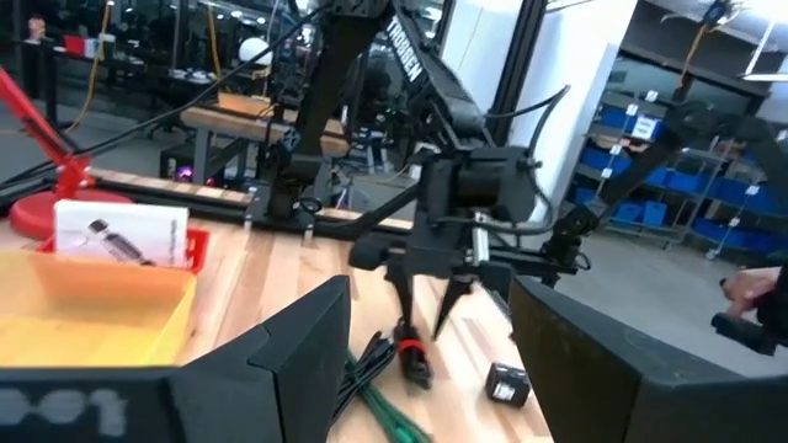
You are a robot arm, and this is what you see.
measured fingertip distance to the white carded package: 43.1 cm
